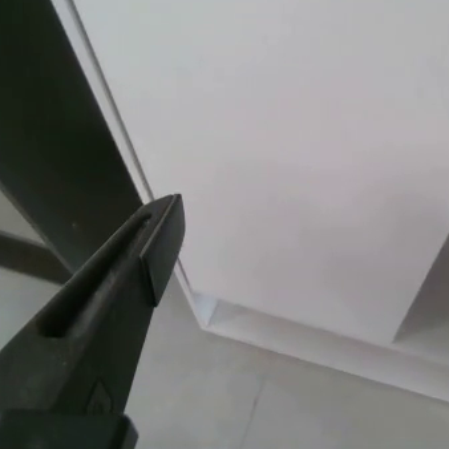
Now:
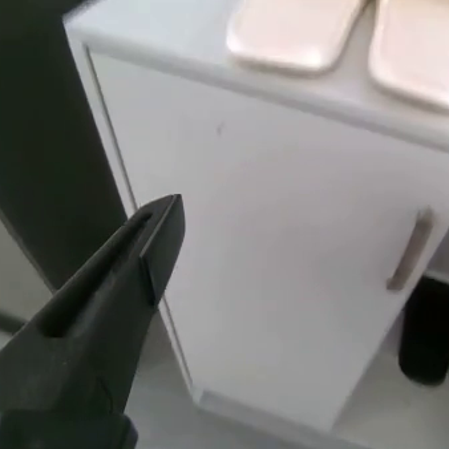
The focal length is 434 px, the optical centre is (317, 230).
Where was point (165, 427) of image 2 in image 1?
[169, 358]
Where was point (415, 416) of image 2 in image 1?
out of view
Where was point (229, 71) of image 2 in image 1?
out of view
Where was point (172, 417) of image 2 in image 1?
[178, 347]
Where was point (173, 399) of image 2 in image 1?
[179, 325]
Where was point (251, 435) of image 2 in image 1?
[280, 362]
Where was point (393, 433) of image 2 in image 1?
out of view
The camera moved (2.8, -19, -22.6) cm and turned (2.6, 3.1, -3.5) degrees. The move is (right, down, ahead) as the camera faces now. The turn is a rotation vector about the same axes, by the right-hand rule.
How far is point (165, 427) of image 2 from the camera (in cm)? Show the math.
In image 1: (169, 358)
Lens distortion: small
Corrected for the turn = (169, 358) rotated by (-2.6, -3.1, 3.5) degrees = (131, 372)
Disparity in y = 372 - 427 = -55 px
Pixels from centre = 372 - 230 = 142 px
Depth = (focal length · move down - pixels from centre · move ahead) / disparity = (434 · (-19) - 142 · (-22.6)) / (-55) = (-8246 - (-3209.2)) / (-55) = -5036.8 / (-55) = 91.6 cm
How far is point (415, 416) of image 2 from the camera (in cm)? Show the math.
In image 1: out of view, so can't triangulate
Depth by eye ≈ 82.1 cm
